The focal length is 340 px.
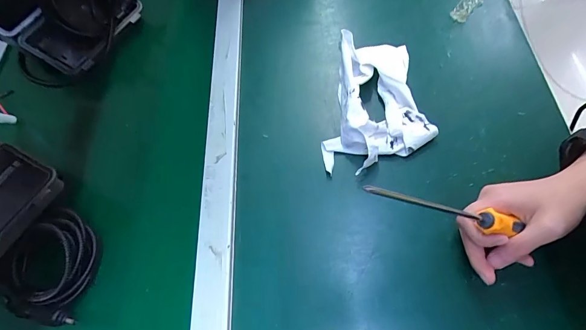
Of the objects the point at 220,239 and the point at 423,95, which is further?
the point at 423,95

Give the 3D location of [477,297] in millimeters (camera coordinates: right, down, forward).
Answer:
(179, 128, 329)

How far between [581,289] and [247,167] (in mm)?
361

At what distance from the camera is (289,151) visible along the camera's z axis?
1.365 ft

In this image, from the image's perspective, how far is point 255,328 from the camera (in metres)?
0.349

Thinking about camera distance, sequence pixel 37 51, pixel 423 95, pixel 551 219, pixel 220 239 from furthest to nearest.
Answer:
pixel 37 51
pixel 423 95
pixel 220 239
pixel 551 219

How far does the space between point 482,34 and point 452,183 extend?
225 millimetres

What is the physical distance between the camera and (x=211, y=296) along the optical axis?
14.21 inches

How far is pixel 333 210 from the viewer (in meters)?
0.382

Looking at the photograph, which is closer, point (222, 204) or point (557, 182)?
point (557, 182)

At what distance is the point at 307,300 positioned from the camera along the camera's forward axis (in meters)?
0.357

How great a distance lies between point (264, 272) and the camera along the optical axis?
0.372m

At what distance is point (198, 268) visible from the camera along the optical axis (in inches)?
14.77

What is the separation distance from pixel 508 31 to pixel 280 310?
1.505 ft

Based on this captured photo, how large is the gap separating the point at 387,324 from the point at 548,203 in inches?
7.19

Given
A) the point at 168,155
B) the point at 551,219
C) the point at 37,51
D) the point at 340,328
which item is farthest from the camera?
the point at 168,155

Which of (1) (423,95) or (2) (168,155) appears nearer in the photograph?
(1) (423,95)

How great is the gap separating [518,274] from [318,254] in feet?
0.640

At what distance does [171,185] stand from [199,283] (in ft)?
1.492

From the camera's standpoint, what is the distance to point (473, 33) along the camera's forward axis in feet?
1.509

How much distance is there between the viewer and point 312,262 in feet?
1.210

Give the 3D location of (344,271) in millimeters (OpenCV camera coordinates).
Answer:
(54, 112, 360)

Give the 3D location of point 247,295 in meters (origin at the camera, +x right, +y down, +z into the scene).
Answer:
(-0.049, 0.139, 0.362)
